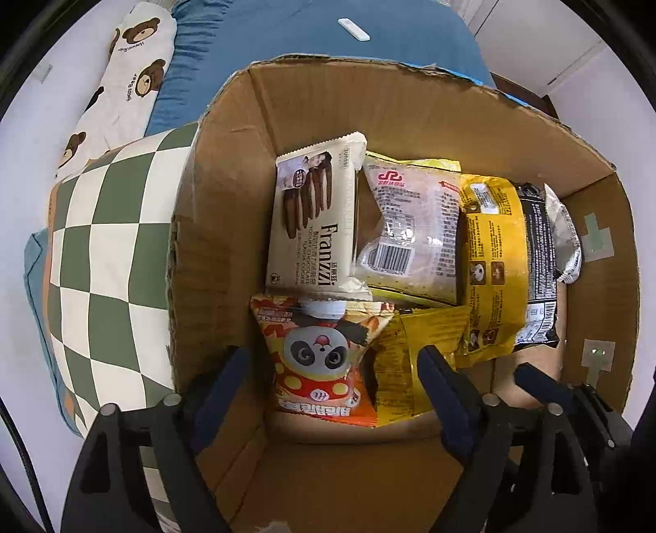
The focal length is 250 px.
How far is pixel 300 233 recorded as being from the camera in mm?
149

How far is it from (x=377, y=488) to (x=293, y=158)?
0.224 metres

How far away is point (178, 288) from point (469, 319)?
165mm

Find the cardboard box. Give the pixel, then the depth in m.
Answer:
[410, 122], 0.132 m

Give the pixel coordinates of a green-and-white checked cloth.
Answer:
(107,254)

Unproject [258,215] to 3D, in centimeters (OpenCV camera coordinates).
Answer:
(-4.4, -4.0, 15.0)

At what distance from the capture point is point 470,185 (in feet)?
0.544

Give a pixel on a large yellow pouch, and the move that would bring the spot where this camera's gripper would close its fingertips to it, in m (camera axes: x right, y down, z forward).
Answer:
[492, 262], offset (0.114, -0.046, 0.019)

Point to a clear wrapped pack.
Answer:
(410, 221)

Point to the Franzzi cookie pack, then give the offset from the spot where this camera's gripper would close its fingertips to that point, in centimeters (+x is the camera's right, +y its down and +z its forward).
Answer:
[313, 221], offset (-0.9, -6.8, 1.4)

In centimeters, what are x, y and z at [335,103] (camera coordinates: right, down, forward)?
(0.4, -10.1, 12.1)

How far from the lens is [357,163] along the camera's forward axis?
0.143 m

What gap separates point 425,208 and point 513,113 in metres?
0.092

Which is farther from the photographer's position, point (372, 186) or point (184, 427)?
point (372, 186)

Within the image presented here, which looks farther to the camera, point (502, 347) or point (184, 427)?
point (502, 347)

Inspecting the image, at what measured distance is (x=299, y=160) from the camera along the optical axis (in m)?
0.156

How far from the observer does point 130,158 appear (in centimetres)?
17.3

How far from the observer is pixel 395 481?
0.388ft

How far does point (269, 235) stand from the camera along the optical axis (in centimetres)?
16.8

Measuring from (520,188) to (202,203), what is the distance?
23.3 cm

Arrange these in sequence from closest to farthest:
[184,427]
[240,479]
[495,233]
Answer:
[184,427], [240,479], [495,233]

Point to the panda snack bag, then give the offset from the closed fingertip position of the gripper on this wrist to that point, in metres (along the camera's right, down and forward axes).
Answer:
(323, 361), offset (-0.003, 0.008, -0.006)

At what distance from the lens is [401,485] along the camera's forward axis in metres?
0.113
